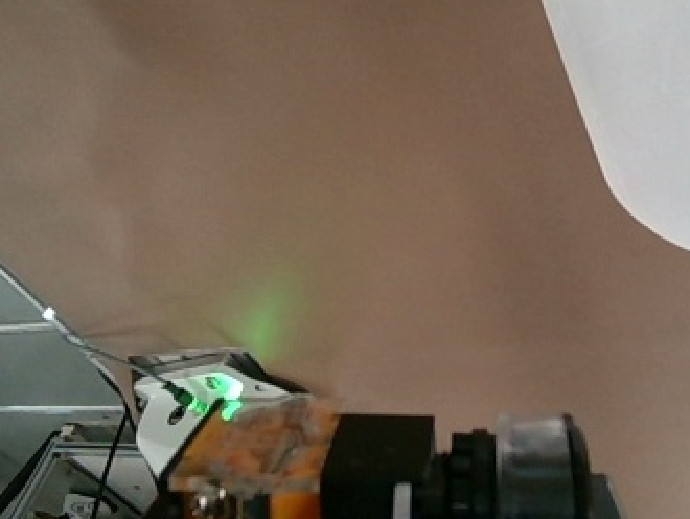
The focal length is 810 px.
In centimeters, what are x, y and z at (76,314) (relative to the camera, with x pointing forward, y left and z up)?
(86.0, 26.9, -5.5)

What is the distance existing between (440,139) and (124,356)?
50.8cm

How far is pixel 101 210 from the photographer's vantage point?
2.317 ft

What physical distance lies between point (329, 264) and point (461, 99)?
0.720 ft

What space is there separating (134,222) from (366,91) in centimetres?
27.7

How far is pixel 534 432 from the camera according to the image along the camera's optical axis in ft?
0.442

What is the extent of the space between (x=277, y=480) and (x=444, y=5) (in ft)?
1.238

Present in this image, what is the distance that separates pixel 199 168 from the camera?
628mm

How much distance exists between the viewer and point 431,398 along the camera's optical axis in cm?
79.7

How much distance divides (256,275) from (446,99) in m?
0.279

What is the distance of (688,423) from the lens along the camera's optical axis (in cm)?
70.9

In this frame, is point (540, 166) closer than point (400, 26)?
No

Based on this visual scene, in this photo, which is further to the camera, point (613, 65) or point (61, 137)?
point (61, 137)

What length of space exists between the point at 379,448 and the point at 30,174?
24.76 inches

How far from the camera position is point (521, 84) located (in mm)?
477

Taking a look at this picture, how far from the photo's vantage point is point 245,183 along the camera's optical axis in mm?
625

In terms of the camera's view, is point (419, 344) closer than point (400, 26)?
No

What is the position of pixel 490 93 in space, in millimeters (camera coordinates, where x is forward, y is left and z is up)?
(490, -90, 103)

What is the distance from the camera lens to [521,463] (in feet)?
0.422

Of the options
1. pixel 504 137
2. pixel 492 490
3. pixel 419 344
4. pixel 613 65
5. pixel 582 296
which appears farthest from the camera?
pixel 419 344

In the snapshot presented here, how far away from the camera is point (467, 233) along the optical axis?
59.5cm

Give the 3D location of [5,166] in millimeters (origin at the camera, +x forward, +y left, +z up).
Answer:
(697, 276, 77)

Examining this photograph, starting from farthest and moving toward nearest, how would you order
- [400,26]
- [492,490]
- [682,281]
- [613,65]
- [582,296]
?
1. [582,296]
2. [682,281]
3. [400,26]
4. [613,65]
5. [492,490]
